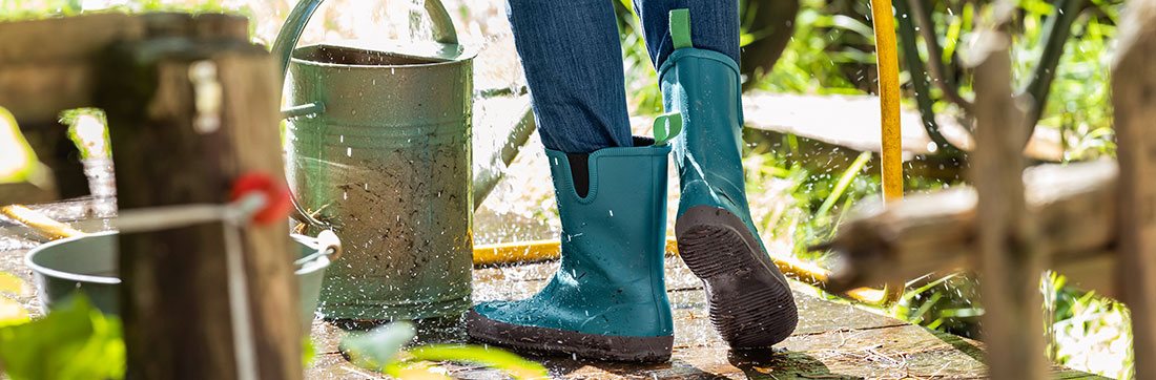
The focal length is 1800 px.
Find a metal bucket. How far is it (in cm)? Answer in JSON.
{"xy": [103, 271], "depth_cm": 196.2}
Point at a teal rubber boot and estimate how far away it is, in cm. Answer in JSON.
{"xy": [719, 196], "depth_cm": 228.5}
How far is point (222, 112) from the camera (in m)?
1.371
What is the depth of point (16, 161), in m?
1.423
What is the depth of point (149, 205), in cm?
138.8
